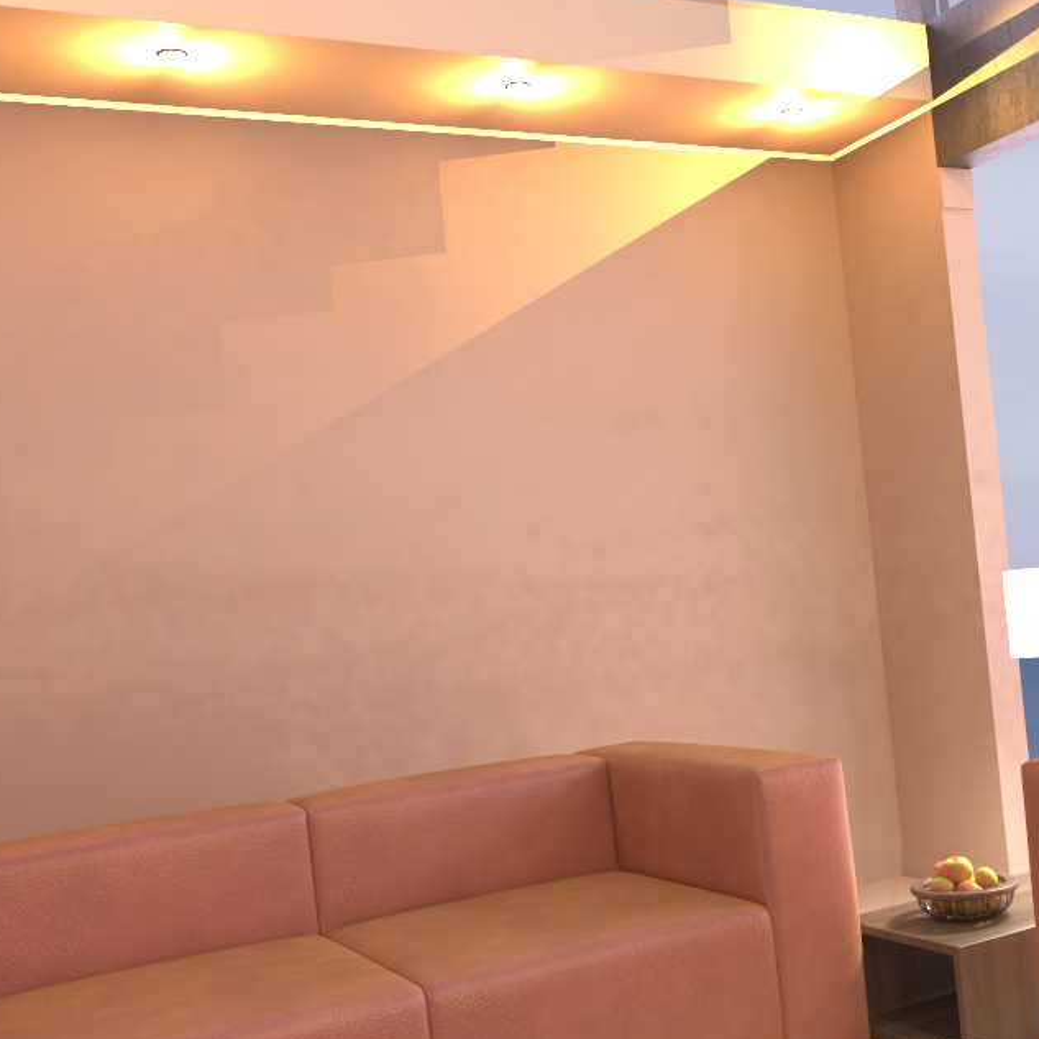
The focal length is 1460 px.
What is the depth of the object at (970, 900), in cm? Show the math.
Edge pixels: (910, 891), (1017, 887)
True size ≈ 23.7 cm
Size in the image = √((1017 − 910)² + (891 − 887)²) = 107 px
Depth = focal length × true size ÷ size in the image = 1460 × 23.7 ÷ 107 = 323.4 cm
